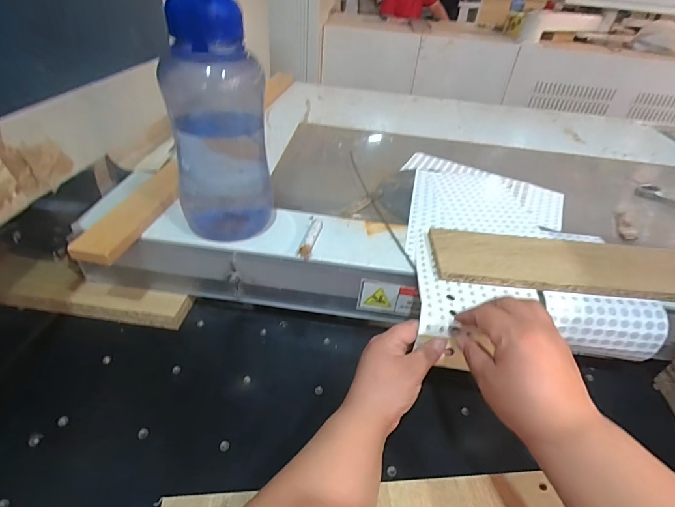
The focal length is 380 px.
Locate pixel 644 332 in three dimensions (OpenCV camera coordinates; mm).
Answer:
(336, 87, 415)

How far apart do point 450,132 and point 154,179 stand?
58.2 cm

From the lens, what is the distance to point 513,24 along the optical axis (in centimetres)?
216.9

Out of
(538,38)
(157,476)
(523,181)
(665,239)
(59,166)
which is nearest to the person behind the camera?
(157,476)

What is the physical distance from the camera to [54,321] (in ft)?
1.648

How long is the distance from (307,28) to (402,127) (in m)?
1.278

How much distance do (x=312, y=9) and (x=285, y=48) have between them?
1.110ft

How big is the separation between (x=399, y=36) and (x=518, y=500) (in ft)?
6.858

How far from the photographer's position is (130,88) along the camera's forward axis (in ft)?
1.857

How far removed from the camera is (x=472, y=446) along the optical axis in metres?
0.379

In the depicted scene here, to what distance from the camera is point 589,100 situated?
2.014 m

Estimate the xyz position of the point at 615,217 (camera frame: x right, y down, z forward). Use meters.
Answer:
(0.427, -0.055, 0.585)

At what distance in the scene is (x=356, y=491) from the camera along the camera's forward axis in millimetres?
278

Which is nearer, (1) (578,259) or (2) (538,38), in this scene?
(1) (578,259)

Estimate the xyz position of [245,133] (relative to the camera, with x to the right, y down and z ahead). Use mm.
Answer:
(-97, -125, 397)

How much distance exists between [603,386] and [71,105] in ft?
2.437

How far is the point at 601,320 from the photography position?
1.363 feet

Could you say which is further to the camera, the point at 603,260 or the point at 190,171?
the point at 603,260

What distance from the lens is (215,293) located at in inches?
19.57

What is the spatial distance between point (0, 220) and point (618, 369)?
723 mm

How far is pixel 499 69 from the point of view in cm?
195.9

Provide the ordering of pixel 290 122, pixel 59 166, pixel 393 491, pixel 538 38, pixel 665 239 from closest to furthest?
pixel 393 491 < pixel 59 166 < pixel 665 239 < pixel 290 122 < pixel 538 38

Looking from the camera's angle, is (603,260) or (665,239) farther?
(665,239)
